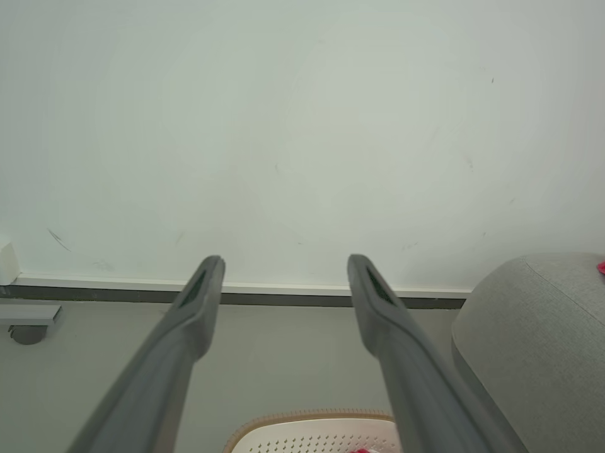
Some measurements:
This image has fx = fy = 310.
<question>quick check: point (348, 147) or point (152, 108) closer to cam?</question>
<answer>point (152, 108)</answer>
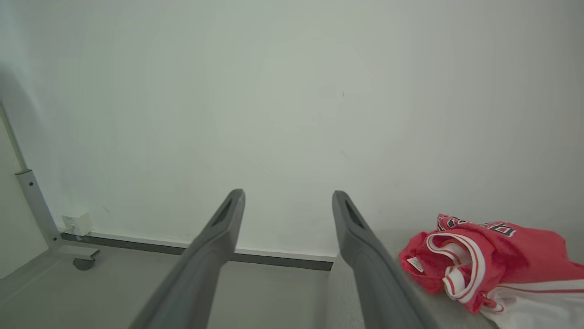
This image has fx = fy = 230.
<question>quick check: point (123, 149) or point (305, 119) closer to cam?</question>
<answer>point (305, 119)</answer>
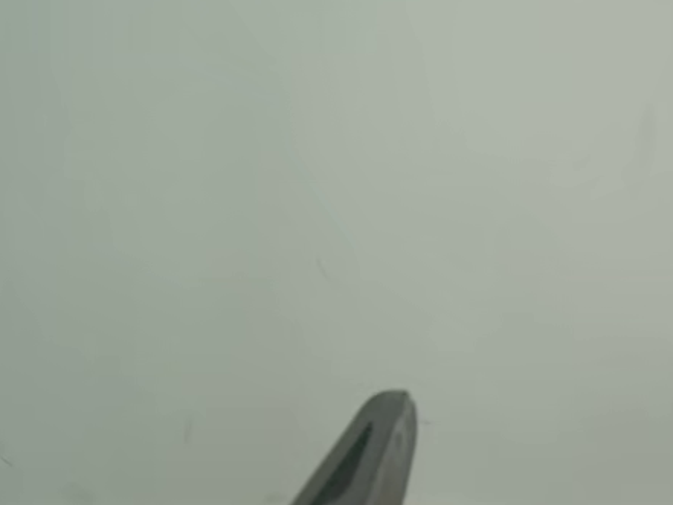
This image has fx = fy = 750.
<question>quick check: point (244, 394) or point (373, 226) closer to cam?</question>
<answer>point (373, 226)</answer>
